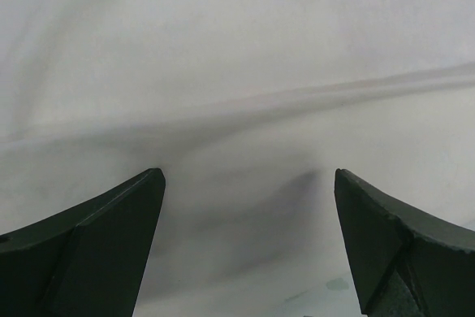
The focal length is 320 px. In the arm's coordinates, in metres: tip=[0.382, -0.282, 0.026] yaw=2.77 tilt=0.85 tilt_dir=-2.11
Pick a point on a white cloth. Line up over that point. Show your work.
White cloth: at (252, 61)
Going straight down, the gripper lands at: (244, 172)
Offset right in the image ≈ 0.004 m
Offset up in the image ≈ 0.056 m
Image right, in the arm's axes = (cos(yaw), sin(yaw)) = (cos(2.77), sin(2.77)) = (-0.932, 0.363)
Image up, in the arm's axes = (-sin(yaw), cos(yaw)) = (-0.363, -0.932)
Move = offset right × image right + offset up × image up = 0.004 × (-0.932, 0.363) + 0.056 × (-0.363, -0.932) = (-0.024, -0.051) m
Target = tip + move = (0.382, -0.282) + (-0.024, -0.051) = (0.358, -0.333) m
Length of the move = √((-0.024)² + (-0.051)²) = 0.056 m
Lined up before moving (within 0.02 m)? 0.056 ≥ 0.02, so no
